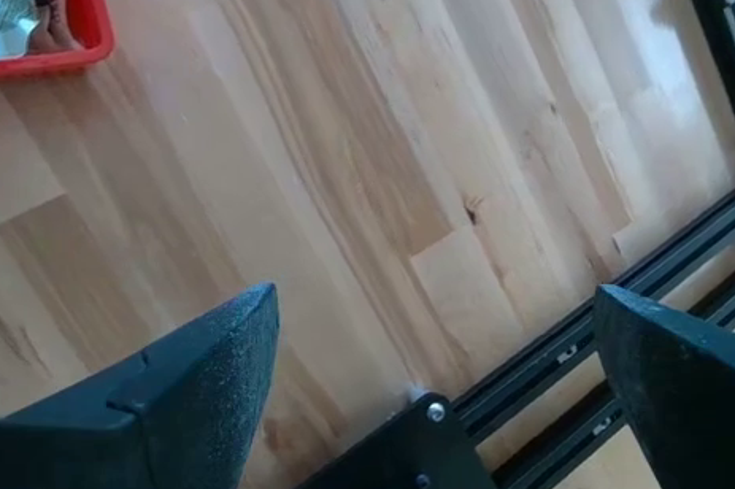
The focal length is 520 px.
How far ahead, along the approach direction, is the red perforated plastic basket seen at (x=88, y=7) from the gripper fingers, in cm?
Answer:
13.9
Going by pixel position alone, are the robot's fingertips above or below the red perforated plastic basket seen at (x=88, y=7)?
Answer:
below
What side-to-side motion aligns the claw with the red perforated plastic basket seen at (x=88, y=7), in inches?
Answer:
left: 5.6
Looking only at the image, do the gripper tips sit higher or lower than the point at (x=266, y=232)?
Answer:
lower
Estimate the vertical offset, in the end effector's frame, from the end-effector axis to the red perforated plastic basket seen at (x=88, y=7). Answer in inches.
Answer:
up: 2.5
